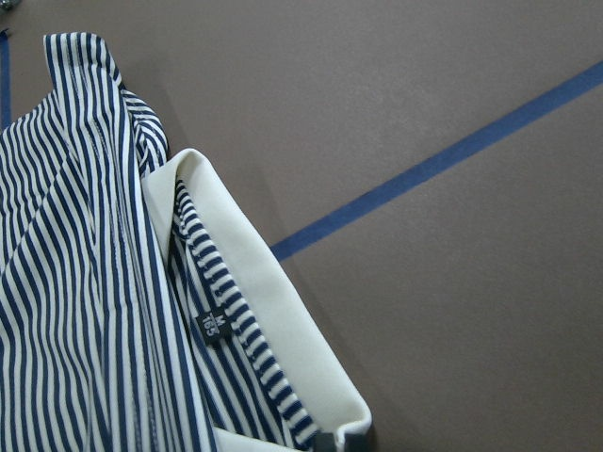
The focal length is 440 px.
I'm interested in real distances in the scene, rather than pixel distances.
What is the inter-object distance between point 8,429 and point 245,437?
5.09 inches

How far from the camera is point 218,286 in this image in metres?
0.20

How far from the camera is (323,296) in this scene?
0.19m

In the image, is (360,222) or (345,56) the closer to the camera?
(360,222)

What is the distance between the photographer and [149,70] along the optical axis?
1.009ft

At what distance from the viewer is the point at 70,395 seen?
20.5cm

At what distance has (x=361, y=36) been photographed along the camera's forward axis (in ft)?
0.83

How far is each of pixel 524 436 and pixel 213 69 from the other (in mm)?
259

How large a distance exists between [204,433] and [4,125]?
30.5 cm

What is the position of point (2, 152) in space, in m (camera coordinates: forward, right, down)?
(0.296, -0.205, -0.050)

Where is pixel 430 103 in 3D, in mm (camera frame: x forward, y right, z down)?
(217, 64, -61)

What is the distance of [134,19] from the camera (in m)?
0.34

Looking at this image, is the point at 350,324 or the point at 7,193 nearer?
the point at 350,324

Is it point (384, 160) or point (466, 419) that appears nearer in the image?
point (466, 419)

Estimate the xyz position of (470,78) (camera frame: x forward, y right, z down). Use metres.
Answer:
(0.215, 0.083, -0.072)

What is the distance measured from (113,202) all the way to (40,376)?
0.09m

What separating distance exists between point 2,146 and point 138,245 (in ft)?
0.55

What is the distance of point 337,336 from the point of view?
0.18 metres

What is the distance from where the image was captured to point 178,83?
0.953 feet

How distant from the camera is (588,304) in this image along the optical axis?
0.518ft

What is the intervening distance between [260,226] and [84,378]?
0.11 metres

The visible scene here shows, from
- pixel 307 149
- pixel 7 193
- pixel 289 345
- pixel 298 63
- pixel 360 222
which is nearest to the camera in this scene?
pixel 289 345

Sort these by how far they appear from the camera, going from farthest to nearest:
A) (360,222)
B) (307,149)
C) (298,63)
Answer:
1. (298,63)
2. (307,149)
3. (360,222)
